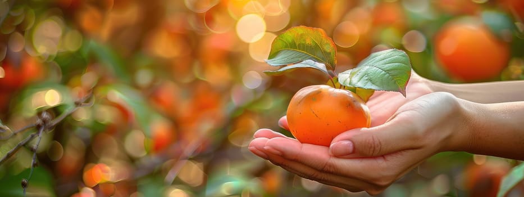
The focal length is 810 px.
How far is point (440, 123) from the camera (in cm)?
69.4
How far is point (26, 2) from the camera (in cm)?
94.8
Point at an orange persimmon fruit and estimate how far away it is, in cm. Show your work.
Location: (325, 113)
Endpoints: (287, 118), (368, 109)
Apparent size = √((368 − 287)² + (118 − 109)²) = 81 px
True size ≈ 6.9 cm
Depth = focal length × true size ÷ apparent size = 810 × 6.9 ÷ 81 = 69.0 cm
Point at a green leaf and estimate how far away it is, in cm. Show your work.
Location: (380, 72)
Endpoints: (338, 79), (410, 67)
Apparent size = √((410 − 338)² + (79 − 67)²) = 73 px
True size ≈ 5.7 cm
Depth = focal length × true size ÷ apparent size = 810 × 5.7 ÷ 73 = 63.2 cm
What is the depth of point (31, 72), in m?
0.89
